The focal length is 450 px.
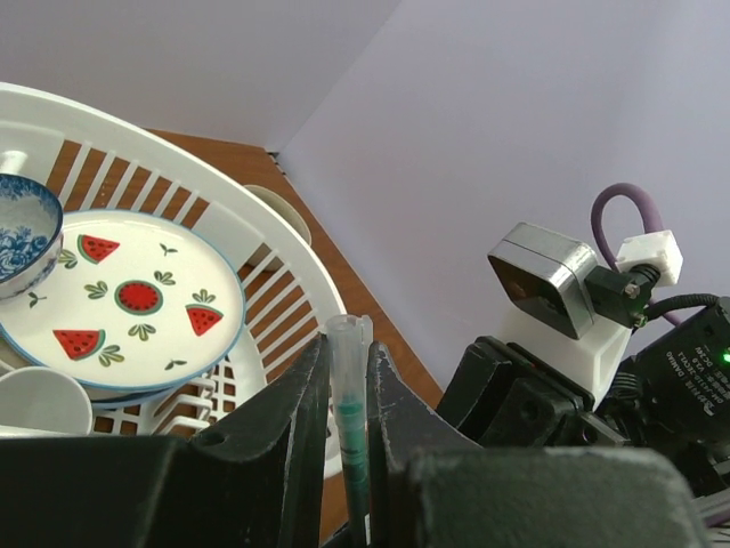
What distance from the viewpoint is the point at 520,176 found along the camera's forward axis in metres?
0.792

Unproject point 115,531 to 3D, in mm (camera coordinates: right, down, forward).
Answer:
(-17, 17, 29)

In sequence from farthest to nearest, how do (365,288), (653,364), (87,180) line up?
1. (365,288)
2. (87,180)
3. (653,364)

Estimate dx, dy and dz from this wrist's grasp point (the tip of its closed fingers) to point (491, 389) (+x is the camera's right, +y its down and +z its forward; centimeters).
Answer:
(6.1, 2.6, 5.0)

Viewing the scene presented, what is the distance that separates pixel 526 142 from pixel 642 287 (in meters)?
0.683

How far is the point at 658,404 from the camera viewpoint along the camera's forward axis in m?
0.214

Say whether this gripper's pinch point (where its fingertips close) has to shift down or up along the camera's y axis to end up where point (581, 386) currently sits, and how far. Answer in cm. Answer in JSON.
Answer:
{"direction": "down", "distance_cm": 2.1}

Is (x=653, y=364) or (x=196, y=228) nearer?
(x=653, y=364)

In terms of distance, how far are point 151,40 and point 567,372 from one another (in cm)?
66.9

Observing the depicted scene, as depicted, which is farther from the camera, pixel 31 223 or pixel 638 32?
pixel 638 32

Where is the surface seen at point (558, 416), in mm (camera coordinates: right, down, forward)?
(71, 53, 169)

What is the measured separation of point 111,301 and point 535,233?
1.202ft

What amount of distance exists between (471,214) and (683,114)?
14.07 inches

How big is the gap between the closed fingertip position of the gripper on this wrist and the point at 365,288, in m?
0.750

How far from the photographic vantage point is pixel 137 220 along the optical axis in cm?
45.7

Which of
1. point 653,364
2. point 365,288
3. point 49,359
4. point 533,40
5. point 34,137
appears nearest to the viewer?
point 653,364

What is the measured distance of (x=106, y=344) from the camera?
1.200 feet

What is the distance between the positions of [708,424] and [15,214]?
1.545 feet

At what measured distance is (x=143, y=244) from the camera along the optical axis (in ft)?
1.481

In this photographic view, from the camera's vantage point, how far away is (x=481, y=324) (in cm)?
86.7

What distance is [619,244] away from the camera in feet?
2.368

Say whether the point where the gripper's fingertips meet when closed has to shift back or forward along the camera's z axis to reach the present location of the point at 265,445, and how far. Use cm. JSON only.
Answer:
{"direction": "back", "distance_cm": 8.2}

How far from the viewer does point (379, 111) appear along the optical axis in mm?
907

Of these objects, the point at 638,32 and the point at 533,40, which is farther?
the point at 533,40

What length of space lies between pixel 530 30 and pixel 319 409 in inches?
32.93

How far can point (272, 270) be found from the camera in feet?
2.309

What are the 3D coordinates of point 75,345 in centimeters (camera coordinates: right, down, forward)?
(-23.7, 5.4, 35.2)
